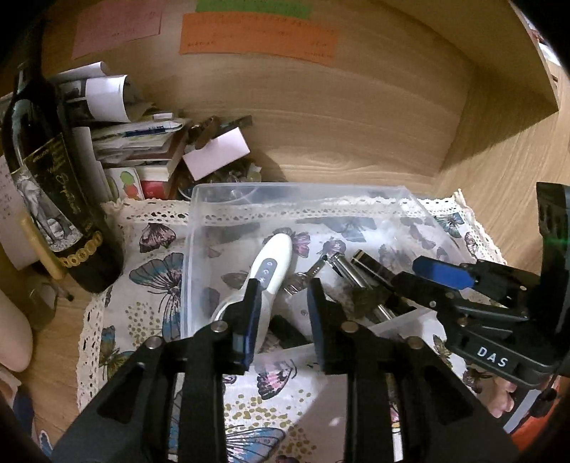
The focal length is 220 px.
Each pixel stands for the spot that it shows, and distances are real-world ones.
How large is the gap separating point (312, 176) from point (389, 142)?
6.33 inches

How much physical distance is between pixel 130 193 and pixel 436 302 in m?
0.285

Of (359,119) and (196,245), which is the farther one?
(359,119)

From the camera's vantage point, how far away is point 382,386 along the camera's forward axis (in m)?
0.046

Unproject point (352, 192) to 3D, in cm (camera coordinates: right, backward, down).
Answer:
(8.1, -25.3, -4.5)

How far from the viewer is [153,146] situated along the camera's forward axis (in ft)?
0.534

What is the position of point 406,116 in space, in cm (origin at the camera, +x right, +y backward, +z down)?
(21.7, -31.1, -20.3)

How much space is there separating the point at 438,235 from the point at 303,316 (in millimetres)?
178

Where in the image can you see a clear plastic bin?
(296,189)

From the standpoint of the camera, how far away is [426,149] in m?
0.367

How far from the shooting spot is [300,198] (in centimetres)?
25.8

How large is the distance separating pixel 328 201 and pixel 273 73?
197 millimetres

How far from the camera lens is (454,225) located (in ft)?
1.133

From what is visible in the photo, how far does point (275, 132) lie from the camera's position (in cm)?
30.0

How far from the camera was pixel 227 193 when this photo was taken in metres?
0.215

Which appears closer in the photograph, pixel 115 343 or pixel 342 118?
pixel 115 343

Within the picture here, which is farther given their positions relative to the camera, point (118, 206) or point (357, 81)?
point (357, 81)

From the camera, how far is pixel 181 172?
0.234 meters

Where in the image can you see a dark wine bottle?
(53,199)
